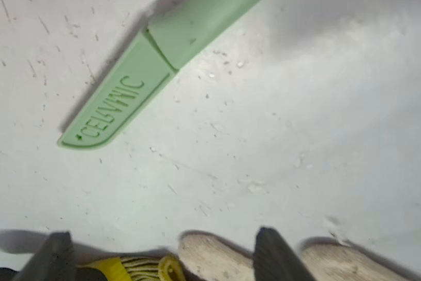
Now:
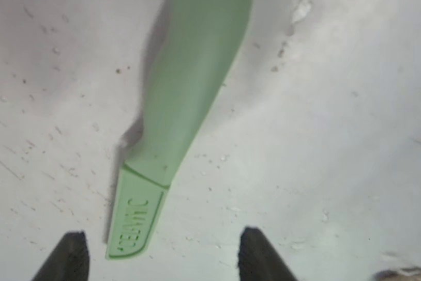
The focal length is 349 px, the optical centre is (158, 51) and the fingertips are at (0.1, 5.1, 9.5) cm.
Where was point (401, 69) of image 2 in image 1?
out of view
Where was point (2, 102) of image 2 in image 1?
out of view
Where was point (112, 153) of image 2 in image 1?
[131, 20]
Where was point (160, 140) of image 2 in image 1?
[205, 4]
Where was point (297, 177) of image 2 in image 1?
[298, 108]
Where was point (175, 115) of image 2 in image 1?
out of view
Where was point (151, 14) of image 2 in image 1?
out of view
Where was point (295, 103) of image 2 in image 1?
[343, 22]
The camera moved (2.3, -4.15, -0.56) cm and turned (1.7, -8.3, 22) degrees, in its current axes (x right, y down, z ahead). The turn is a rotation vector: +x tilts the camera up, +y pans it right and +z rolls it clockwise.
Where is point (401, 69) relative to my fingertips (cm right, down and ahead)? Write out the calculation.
Same point in image 1: out of view, so can't triangulate
Estimated depth ≈ 8.6 cm
Right of the camera = (x − centre x) × depth / focal length = (401 − 158) × 8.6 / 349 = 6.0 cm
Down from the camera = (y − centre y) × depth / focal length = (69 − 51) × 8.6 / 349 = 0.4 cm
From the fingertips = (right, down, depth) − fingertips = (6.0, 0.4, 8.6) − (0.1, 5.1, 9.5) = (5.9, -4.7, -0.9) cm
Between the fingers? no
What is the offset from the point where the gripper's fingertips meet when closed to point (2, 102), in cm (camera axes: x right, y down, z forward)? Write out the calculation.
Same point in image 1: out of view, so can't triangulate
Estimated depth ≈ 12.4 cm
Right of the camera = (x − centre x) × depth / focal length = (2 − 158) × 12.4 / 349 = -5.5 cm
Down from the camera = (y − centre y) × depth / focal length = (102 − 51) × 12.4 / 349 = 1.8 cm
From the fingertips = (right, down, depth) − fingertips = (-5.5, 1.8, 12.4) − (0.1, 5.1, 9.5) = (-5.6, -3.3, 2.9) cm
Between the fingers? no
